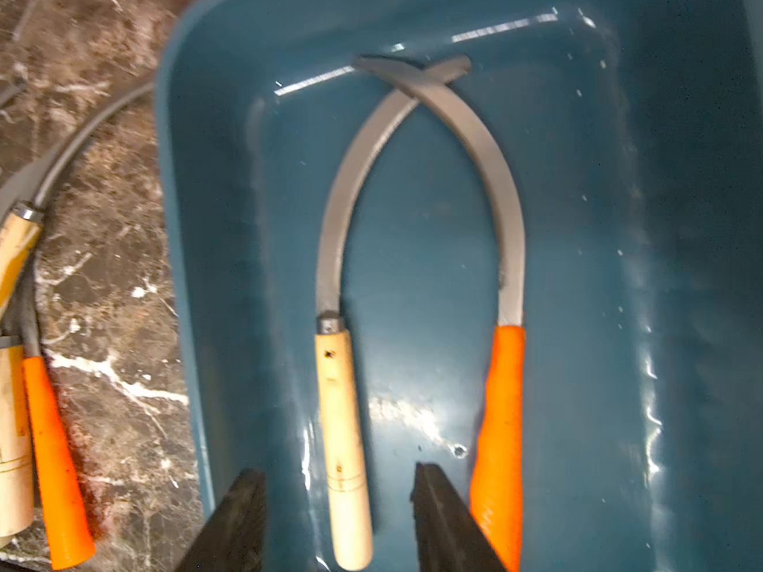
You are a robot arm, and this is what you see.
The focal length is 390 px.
Sideways distance, fingertips to the orange handle at x=498, y=474, in cm?

Right 8.3cm

What distance along the pointing axis separates the jaws from the orange handle at x=498, y=474, in cm?

7.8cm

What's the distance to the wooden handle at x=347, y=481 from the camera position, in cm?

21.9cm

